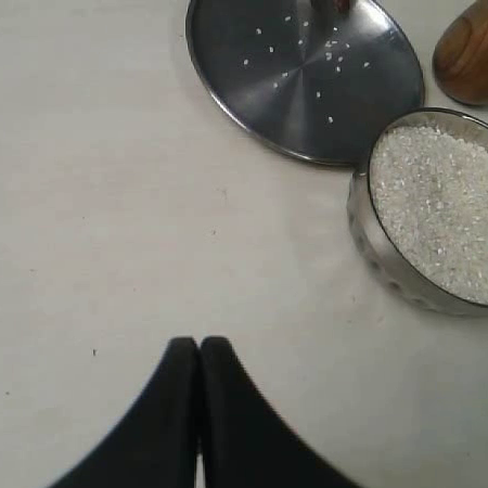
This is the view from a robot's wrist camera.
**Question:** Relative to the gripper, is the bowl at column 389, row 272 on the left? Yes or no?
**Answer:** No.

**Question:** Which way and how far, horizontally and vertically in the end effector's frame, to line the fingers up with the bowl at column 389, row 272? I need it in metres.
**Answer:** 0.118m right, then 0.063m down.

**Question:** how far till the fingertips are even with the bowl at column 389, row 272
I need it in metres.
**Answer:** 0.197m.

